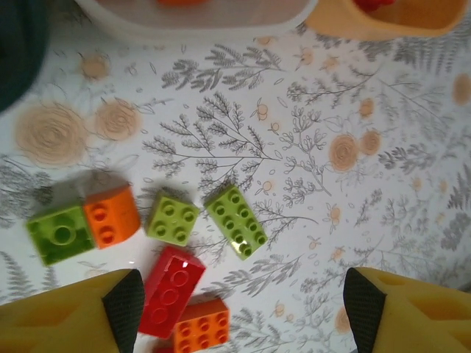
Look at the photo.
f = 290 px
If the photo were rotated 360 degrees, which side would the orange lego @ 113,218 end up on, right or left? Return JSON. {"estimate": "left"}
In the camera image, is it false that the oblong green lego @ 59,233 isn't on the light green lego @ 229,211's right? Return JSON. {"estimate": "no"}
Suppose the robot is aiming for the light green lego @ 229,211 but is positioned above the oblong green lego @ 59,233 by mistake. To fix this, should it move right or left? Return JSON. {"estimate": "right"}
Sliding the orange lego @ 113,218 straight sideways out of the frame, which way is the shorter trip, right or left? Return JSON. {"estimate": "left"}
